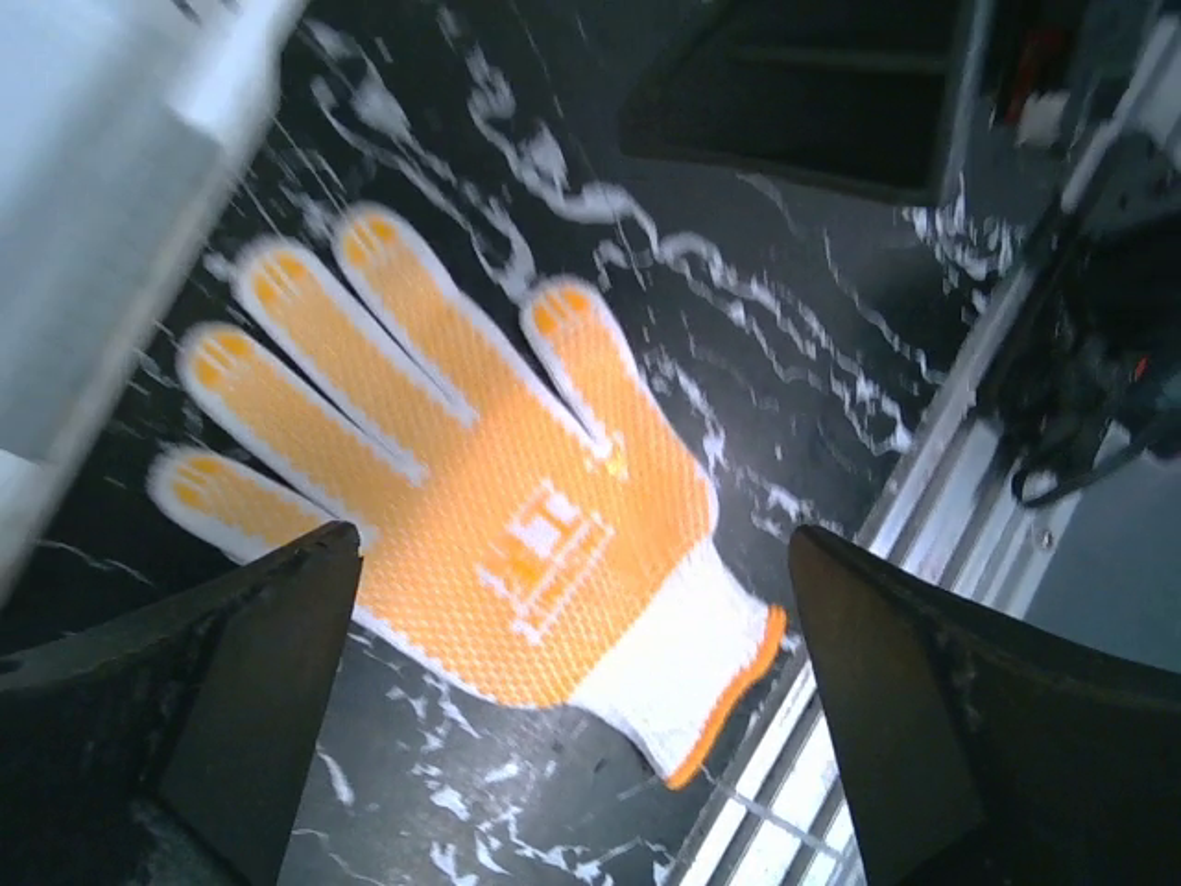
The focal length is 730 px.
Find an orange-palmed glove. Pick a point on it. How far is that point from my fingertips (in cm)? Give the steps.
Where the fingertips would meet: pixel (572, 540), depth: about 14.9 cm
Orange-palmed glove: pixel (543, 567), depth: about 25.3 cm
Ahead = object depth - fingertip depth = 25.3 - 14.9 = 10.4 cm
Right of the fingertips: about -1.1 cm
Down from the fingertips: about 2.2 cm
Straight-line distance = sqrt(ahead^2 + right^2 + down^2) = sqrt(10.4^2 + (-1.1)^2 + 2.2^2) = 10.7 cm
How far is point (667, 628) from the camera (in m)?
0.266
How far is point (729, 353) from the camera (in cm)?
29.6
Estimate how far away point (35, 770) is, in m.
0.063
